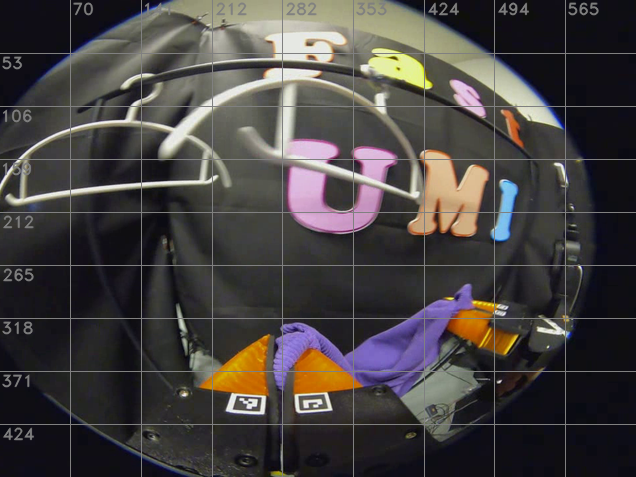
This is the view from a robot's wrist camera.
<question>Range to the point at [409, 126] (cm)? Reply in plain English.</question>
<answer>The point at [409, 126] lies at roughly 51.4 cm from the camera.</answer>
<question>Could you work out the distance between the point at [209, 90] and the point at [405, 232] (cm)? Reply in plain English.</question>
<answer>The Euclidean distance from the point at [209, 90] to the point at [405, 232] measures 78.4 cm.</answer>
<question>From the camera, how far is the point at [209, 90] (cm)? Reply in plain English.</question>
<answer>The distance from the camera to the point at [209, 90] comes out to 43.5 cm.</answer>
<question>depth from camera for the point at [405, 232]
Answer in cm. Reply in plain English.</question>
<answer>The depth at the point at [405, 232] is 60.9 cm.</answer>
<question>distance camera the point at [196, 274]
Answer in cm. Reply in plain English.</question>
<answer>Looking through the camera, the point at [196, 274] is about 58.4 cm away.</answer>
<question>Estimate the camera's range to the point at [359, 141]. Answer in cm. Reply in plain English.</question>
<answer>Looking through the camera, the point at [359, 141] is about 52.4 cm away.</answer>
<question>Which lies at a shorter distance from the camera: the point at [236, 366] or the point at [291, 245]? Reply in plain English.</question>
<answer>For the point at [236, 366] versus the point at [291, 245], closer to the camera is the point at [236, 366].</answer>
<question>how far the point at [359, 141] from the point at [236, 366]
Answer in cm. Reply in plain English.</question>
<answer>The straight-line distance between the point at [359, 141] and the point at [236, 366] is 60.1 cm.</answer>
